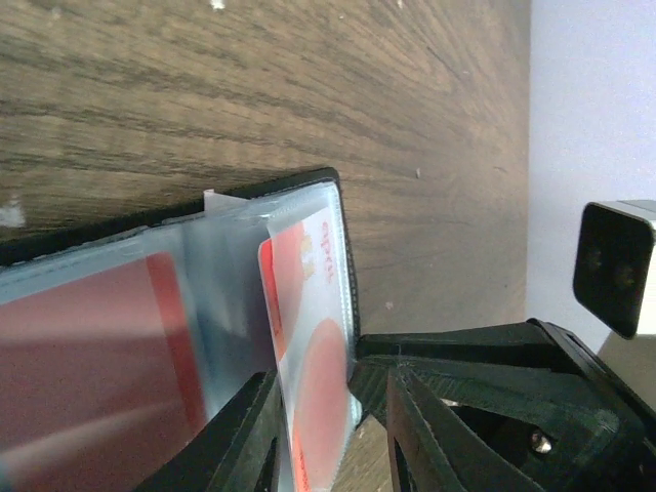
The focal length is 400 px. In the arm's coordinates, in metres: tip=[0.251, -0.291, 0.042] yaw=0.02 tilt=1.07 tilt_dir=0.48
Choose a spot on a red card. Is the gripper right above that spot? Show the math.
Red card: at (92, 349)
Going straight down, the gripper lands at: (289, 385)
Error right in the picture ~ -0.040 m
Error up in the picture ~ 0.017 m
Picture right, in the arm's axes = (cos(yaw), sin(yaw)) = (cos(0.02), sin(0.02)) = (1.000, 0.020)
Picture up, in the arm's axes = (-sin(yaw), cos(yaw)) = (-0.020, 1.000)
Move = error right * picture right + error up * picture up = -0.040 * (1.000, 0.020) + 0.017 * (-0.020, 1.000) = (-0.040, 0.016) m
New position = tip + move = (0.251, -0.291) + (-0.040, 0.016) = (0.211, -0.275) m
Distance to move = sqrt((-0.040)**2 + 0.016**2) = 0.043 m
Lined up (within 0.02 m)? 0.043 >= 0.02, so no
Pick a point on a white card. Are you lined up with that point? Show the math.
White card: at (313, 379)
Going straight down, the gripper lands at: (289, 385)
Error right in the picture ~ 0.018 m
Error up in the picture ~ -0.004 m
Picture right, in the arm's axes = (cos(yaw), sin(yaw)) = (cos(0.02), sin(0.02)) = (1.000, 0.020)
Picture up, in the arm's axes = (-sin(yaw), cos(yaw)) = (-0.020, 1.000)
Move = error right * picture right + error up * picture up = 0.018 * (1.000, 0.020) + (-0.004) * (-0.020, 1.000) = (0.018, -0.004) m
New position = tip + move = (0.251, -0.291) + (0.018, -0.004) = (0.269, -0.295) m
Distance to move = sqrt(0.018**2 + (-0.004)**2) = 0.018 m
Lined up (within 0.02 m)? 0.018 < 0.02, so yes
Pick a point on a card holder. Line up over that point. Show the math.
Card holder: at (221, 267)
Going straight down, the gripper lands at: (289, 385)
Error right in the picture ~ -0.008 m
Error up in the picture ~ 0.031 m
Picture right, in the arm's axes = (cos(yaw), sin(yaw)) = (cos(0.02), sin(0.02)) = (1.000, 0.020)
Picture up, in the arm's axes = (-sin(yaw), cos(yaw)) = (-0.020, 1.000)
Move = error right * picture right + error up * picture up = -0.008 * (1.000, 0.020) + 0.031 * (-0.020, 1.000) = (-0.009, 0.031) m
New position = tip + move = (0.251, -0.291) + (-0.009, 0.031) = (0.242, -0.260) m
Distance to move = sqrt((-0.009)**2 + 0.031**2) = 0.032 m
Lined up already (within 0.02 m)? 0.032 >= 0.02, so no
